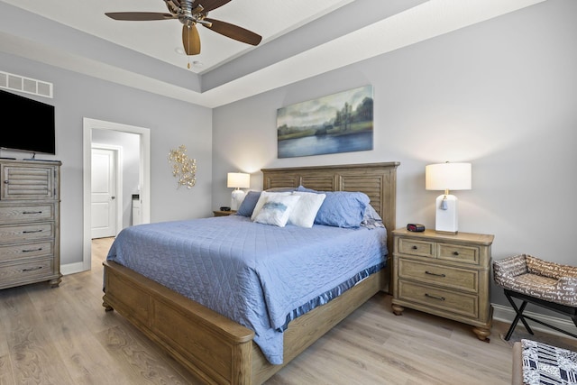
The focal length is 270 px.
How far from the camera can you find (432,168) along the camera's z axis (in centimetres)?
238

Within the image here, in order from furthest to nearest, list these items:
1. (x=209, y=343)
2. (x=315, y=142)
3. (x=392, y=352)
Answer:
(x=315, y=142) > (x=392, y=352) > (x=209, y=343)

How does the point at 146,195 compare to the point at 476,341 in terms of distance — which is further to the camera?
the point at 146,195

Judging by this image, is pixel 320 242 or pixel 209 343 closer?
pixel 209 343

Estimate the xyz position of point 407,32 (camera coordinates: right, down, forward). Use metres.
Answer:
(1.15, -1.54, 2.61)

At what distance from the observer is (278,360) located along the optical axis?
146 centimetres

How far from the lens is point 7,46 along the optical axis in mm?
2955

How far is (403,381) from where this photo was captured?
1.62 meters

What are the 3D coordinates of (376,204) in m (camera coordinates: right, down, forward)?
(0.98, 0.13, 3.04)

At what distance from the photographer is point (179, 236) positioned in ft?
6.75

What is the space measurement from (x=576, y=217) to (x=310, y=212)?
6.80ft

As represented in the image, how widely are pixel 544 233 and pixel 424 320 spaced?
1.20 m

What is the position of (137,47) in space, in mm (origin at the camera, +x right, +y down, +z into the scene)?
(-1957, -1881, 3523)

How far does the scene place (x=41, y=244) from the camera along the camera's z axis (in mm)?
3002

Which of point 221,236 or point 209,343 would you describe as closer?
point 209,343

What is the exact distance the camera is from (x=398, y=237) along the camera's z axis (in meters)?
2.48

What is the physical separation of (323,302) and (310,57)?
2650 mm

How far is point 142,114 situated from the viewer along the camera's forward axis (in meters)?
4.26

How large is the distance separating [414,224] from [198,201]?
12.4ft

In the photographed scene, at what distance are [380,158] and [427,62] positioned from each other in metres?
1.05

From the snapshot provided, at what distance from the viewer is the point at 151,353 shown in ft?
6.14

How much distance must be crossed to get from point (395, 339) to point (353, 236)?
0.83m

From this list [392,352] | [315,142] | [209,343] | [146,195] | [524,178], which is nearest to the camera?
[209,343]
